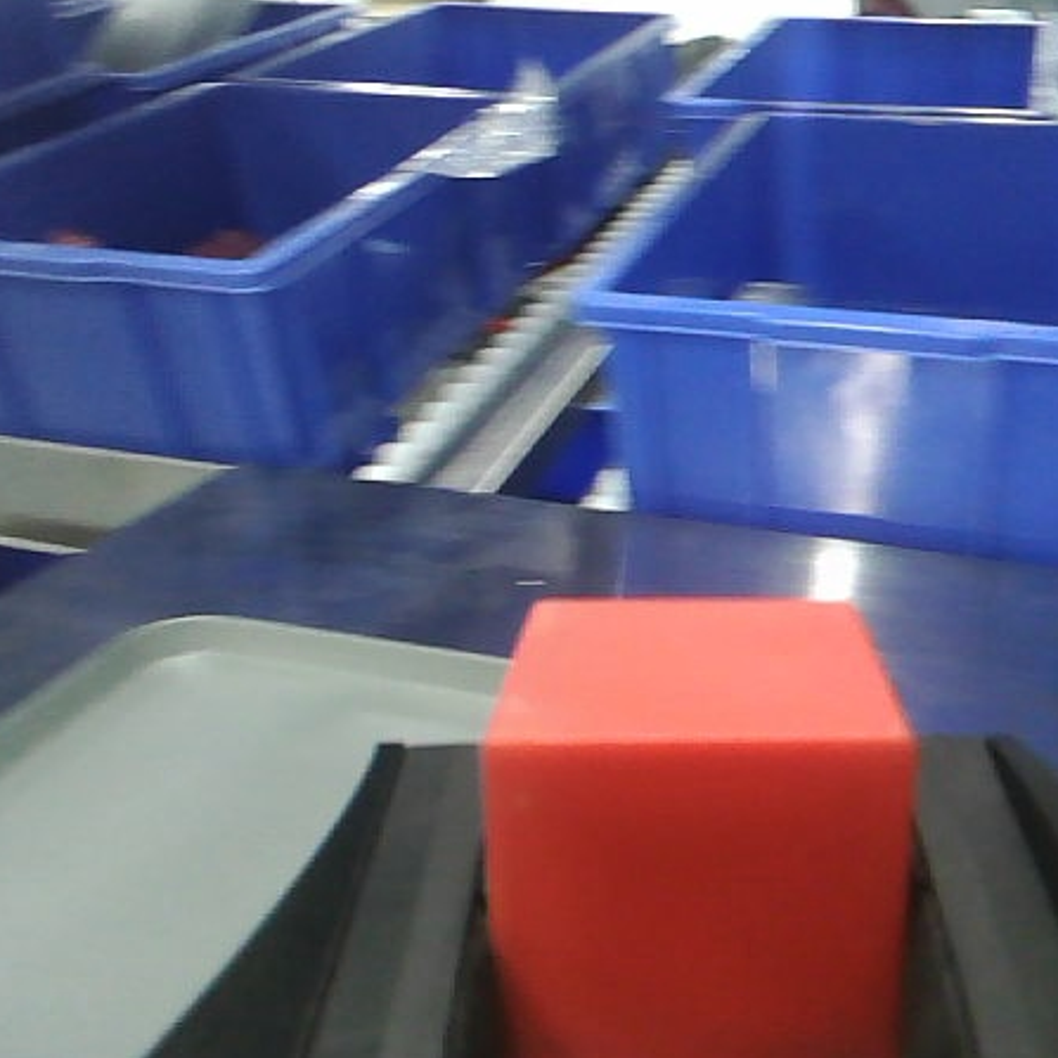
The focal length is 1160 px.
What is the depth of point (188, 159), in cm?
112.0
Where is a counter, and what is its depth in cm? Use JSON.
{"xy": [931, 616], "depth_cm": 59.7}
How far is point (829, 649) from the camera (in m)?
0.104
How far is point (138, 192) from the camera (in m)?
1.064
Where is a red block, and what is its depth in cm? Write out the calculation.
Location: (699, 782)
Endpoints: (486, 849), (914, 849)
Size in the image = 914 - 486 = 428 px
Physical size ≈ 3.4 cm
Depth = focal length · physical size / size in the image = 1160 · 3.4 / 428 = 9.2 cm
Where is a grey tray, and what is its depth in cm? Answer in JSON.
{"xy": [152, 829], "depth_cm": 44.1}
